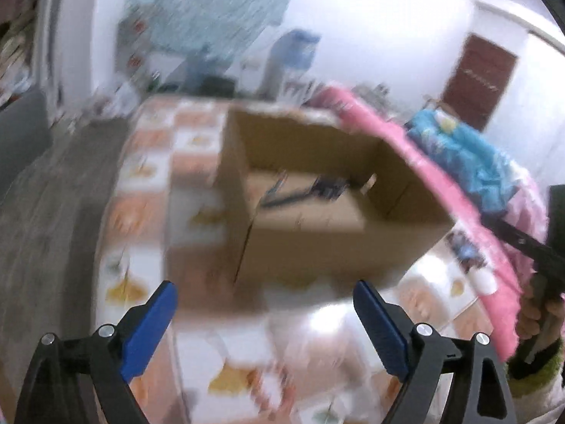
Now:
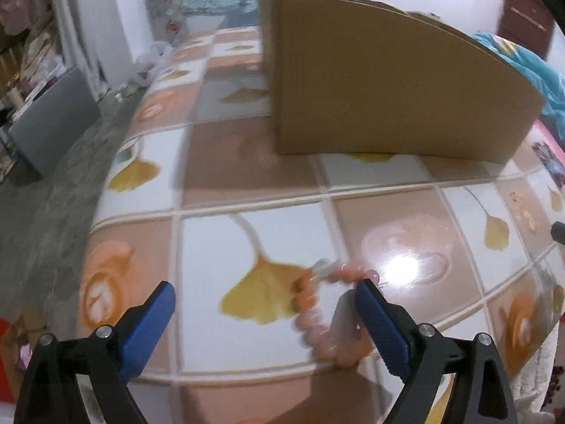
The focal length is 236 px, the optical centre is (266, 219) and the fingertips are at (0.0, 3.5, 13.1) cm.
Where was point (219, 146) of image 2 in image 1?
[191, 275]
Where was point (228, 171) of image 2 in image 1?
[200, 299]
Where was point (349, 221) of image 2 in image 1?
[280, 337]
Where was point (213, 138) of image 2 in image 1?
[185, 267]
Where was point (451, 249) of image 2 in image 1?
[344, 352]
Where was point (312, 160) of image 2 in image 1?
[258, 291]
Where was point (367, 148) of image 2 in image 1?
[297, 280]
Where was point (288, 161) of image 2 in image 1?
[240, 292]
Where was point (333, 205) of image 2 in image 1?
[271, 326]
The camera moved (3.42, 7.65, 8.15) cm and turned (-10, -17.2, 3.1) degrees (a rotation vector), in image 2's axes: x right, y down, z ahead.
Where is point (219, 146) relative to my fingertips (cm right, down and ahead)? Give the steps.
Same point in image 1: (191, 275)
Lens distortion: too large to triangulate
Depth by eye ≈ 17.6 cm
Right of the camera ≈ -3.7 cm
Down from the camera ≈ -5.8 cm
Offset = (right, down, depth) - fingertips = (-3.7, -5.8, 17.6) - (0.0, 3.5, 13.1) = (-3.7, -9.3, 4.5) cm
If I closed now, would that point be between the fingertips? no
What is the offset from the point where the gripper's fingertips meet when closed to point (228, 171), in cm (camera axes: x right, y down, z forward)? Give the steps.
Same point in image 1: (200, 299)
Lens distortion: too large to triangulate
Depth by eye ≈ 16.2 cm
Right of the camera = (x - centre x) · depth / focal length = (228 - 266) · 16.2 / 236 = -2.6 cm
Down from the camera = (y - centre y) · depth / focal length = (171 - 219) · 16.2 / 236 = -3.3 cm
Offset = (right, down, depth) - fingertips = (-2.6, -3.3, 16.2) - (0.0, 3.5, 13.1) = (-2.6, -6.8, 3.1) cm
If I closed now, would that point be between the fingertips? no
